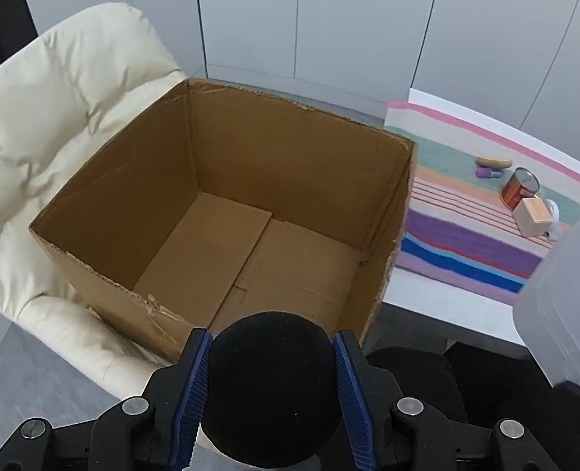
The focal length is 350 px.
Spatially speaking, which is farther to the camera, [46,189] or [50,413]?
[50,413]

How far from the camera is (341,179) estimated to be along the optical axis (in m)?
0.438

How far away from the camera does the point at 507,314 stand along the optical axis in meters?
0.431

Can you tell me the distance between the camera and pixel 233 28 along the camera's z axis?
126.0 cm

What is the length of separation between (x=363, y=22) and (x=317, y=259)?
998mm

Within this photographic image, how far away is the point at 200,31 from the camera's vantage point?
130.9 centimetres

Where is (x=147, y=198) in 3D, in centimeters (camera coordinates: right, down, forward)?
(-18.4, -4.9, 43.1)

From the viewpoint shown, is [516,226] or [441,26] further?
[441,26]

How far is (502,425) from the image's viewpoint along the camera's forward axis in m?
0.066

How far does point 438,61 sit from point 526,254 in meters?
0.890

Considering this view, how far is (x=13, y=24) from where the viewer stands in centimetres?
52.3

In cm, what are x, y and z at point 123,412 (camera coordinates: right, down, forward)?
(-3.9, 4.2, 7.0)

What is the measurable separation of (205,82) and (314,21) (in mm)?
972

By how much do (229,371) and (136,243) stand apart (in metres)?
0.384

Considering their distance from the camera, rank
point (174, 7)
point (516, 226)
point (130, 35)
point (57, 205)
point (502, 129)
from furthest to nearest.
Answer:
point (174, 7) → point (502, 129) → point (516, 226) → point (130, 35) → point (57, 205)

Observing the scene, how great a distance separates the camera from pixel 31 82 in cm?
36.4

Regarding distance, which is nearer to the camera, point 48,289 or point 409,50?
point 48,289

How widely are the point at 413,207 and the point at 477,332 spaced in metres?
0.213

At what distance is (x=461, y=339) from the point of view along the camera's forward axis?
439mm

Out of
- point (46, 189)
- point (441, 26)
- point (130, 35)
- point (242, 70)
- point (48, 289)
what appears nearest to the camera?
point (48, 289)

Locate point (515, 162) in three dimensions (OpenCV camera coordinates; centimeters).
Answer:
(47.4, -15.7, 61.9)

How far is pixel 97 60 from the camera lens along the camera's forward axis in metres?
0.439

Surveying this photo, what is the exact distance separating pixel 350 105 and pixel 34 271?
1.320 m
